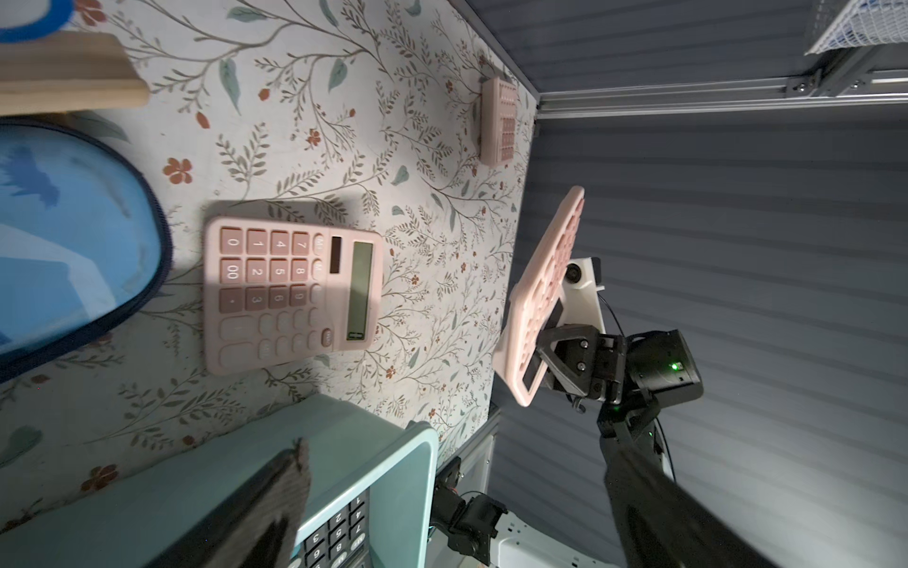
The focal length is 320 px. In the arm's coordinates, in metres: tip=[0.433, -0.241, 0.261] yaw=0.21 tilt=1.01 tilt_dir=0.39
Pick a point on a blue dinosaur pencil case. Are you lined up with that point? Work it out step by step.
Blue dinosaur pencil case: pixel (83, 223)
Spot straight below the gripper: (156, 300)
Offset right in the image ≈ -0.027 m
Offset up in the image ≈ 0.056 m
Image right, in the arm's axes = (cos(yaw), sin(yaw)) = (cos(0.21), sin(0.21)) = (0.978, 0.208)
Image up, in the arm's axes = (-sin(yaw), cos(yaw)) = (-0.208, 0.978)
Move = offset right × image right + offset up × image up = -0.027 × (0.978, 0.208) + 0.056 × (-0.208, 0.978) = (-0.038, 0.049) m
Target = tip + move = (0.433, -0.241) + (-0.038, 0.049) = (0.395, -0.192) m
Length of the move = √((-0.038)² + 0.049²) = 0.062 m
Lined up (within 0.02 m)? 0.062 ≥ 0.02, so no
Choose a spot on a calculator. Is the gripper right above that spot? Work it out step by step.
Calculator: pixel (291, 294)
Spot straight below the gripper: (156, 300)
Offset right in the image ≈ 0.081 m
Offset up in the image ≈ -0.016 m
Image right, in the arm's axes = (cos(yaw), sin(yaw)) = (cos(0.21), sin(0.21)) = (0.978, 0.208)
Image up, in the arm's axes = (-sin(yaw), cos(yaw)) = (-0.208, 0.978)
Move = offset right × image right + offset up × image up = 0.081 × (0.978, 0.208) + (-0.016) × (-0.208, 0.978) = (0.083, 0.001) m
Target = tip + move = (0.433, -0.241) + (0.083, 0.001) = (0.516, -0.240) m
Length of the move = √(0.083² + 0.001²) = 0.083 m
Lined up (within 0.02 m)? 0.083 ≥ 0.02, so no
